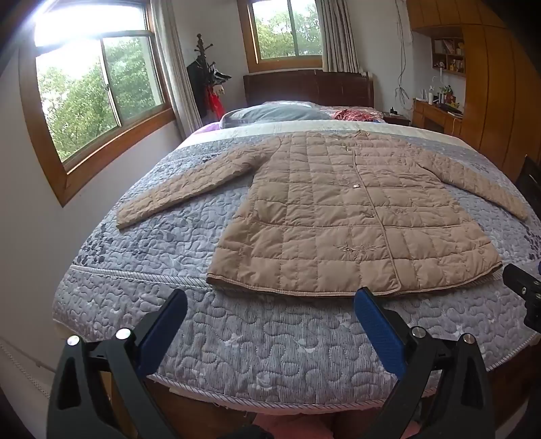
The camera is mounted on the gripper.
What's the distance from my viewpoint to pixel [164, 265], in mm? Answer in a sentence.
Along the camera's viewing axis, pixel [164, 265] is 302 mm out.
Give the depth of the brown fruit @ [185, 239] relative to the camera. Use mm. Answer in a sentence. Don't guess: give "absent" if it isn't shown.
absent
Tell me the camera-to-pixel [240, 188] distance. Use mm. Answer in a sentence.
Relative to the camera, pixel [240, 188] sits at a depth of 431 mm.
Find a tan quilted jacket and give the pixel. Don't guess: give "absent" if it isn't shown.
[338, 216]
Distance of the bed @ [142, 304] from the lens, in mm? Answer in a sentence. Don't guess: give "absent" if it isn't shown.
Relative to the camera, the bed @ [142, 304] sits at a depth of 246 mm.
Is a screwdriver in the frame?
no
